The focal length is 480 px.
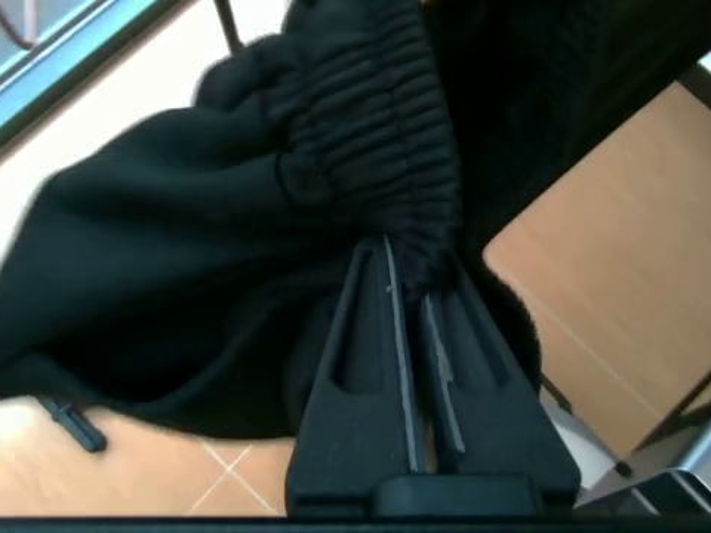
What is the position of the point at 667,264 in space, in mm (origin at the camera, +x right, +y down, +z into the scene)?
(866, -6, 1318)

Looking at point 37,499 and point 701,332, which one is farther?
point 701,332

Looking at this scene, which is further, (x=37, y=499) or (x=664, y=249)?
(x=664, y=249)

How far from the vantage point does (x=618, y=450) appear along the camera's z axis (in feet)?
3.992

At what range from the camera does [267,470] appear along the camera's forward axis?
113.2 centimetres

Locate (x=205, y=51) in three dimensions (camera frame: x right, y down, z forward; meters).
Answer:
(-0.403, -0.578, 1.299)

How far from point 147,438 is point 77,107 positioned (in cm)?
84.8

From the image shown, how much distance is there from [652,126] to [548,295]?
0.598 meters

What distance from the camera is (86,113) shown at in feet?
4.076

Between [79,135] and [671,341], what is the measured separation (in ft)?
5.409

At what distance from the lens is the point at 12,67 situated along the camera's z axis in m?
1.187

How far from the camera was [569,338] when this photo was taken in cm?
126.2

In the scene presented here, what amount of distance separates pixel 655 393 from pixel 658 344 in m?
0.130

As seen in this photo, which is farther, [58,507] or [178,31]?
[178,31]

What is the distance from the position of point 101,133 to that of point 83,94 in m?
0.117

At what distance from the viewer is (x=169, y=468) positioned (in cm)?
112.3

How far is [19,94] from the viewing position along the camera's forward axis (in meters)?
1.185

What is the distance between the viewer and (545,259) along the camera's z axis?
50.71 inches

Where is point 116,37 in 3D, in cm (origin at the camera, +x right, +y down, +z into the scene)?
(-61.3, -58.7, 124.3)

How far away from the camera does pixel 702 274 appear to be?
1.323 m

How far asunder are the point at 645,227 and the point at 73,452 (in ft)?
5.132
